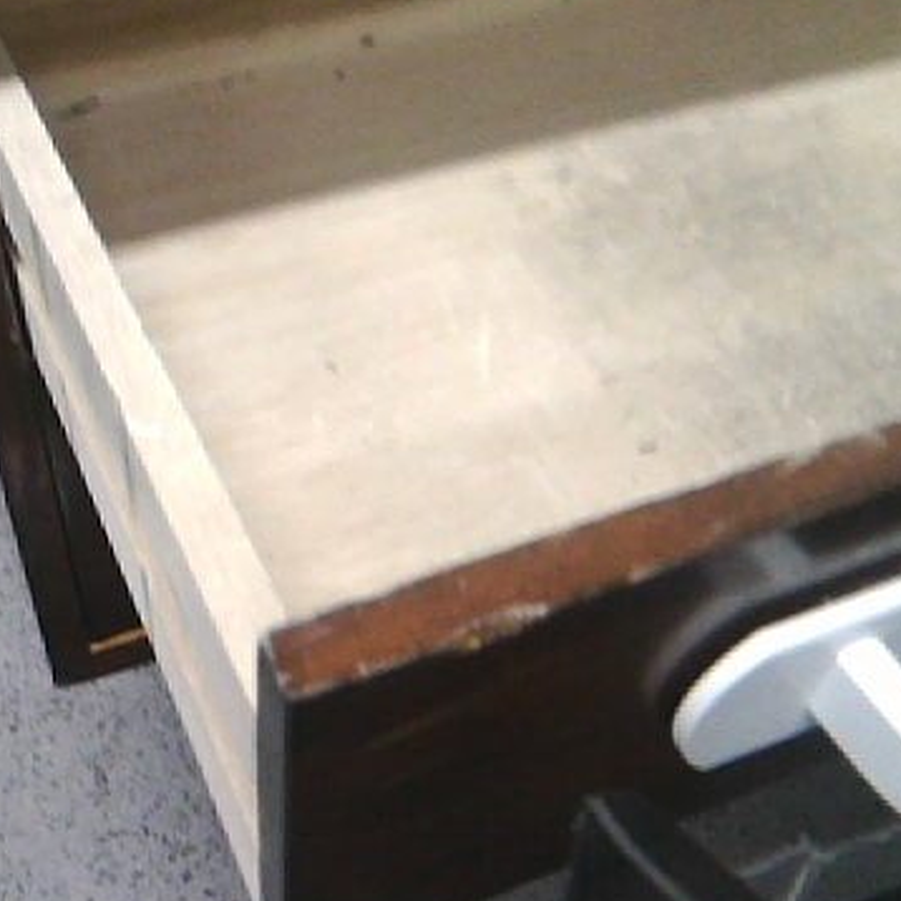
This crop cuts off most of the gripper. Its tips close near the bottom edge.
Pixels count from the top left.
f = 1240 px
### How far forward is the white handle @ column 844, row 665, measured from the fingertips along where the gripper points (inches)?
Roughly 1.8in.

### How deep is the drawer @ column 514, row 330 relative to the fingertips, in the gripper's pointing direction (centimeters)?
17.8cm ahead.

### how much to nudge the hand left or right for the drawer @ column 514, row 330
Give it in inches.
Around 2.2in to the right.

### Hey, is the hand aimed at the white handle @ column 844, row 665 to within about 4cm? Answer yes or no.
no

